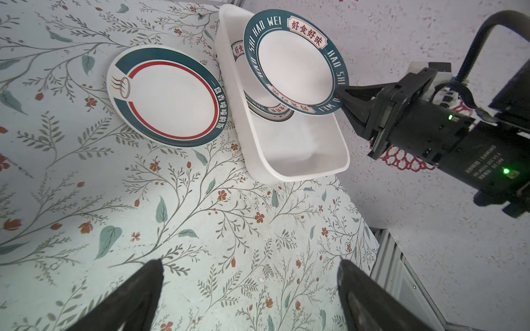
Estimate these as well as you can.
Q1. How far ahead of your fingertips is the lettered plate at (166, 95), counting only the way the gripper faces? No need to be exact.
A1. Around 10 inches to go.

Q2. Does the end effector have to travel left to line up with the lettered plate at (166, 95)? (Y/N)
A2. Y

